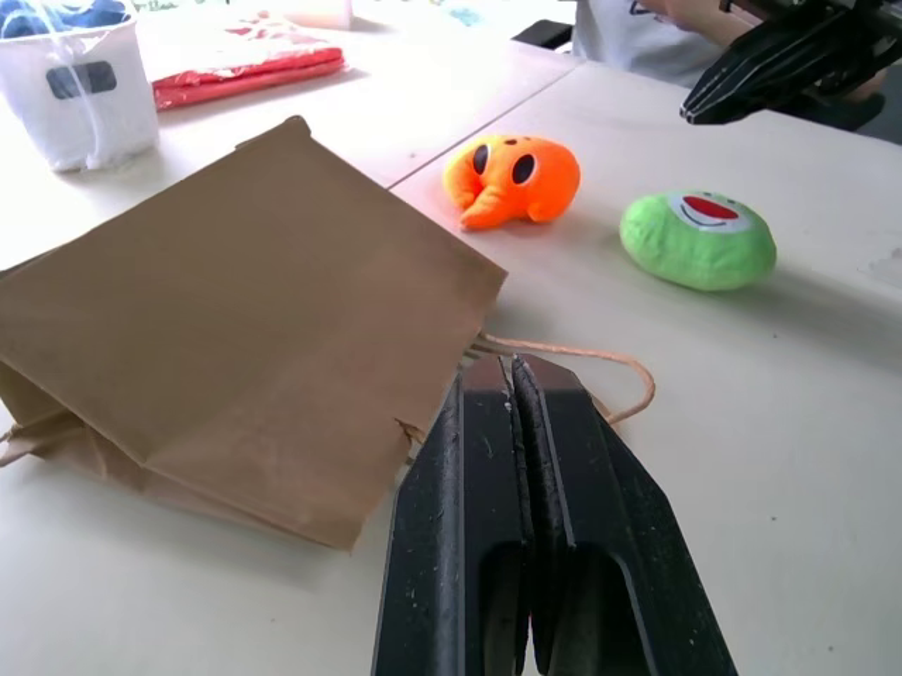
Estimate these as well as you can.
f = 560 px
Q: If the orange plush toy at (502, 179) should be pushed toward the green plush toy at (699, 240), do the fingers go on its right or left side in the camera image?
A: left
Q: Reading the scene left to right like a line of text, which comes first, the orange plush toy at (502, 179) or the green plush toy at (699, 240)?
A: the orange plush toy
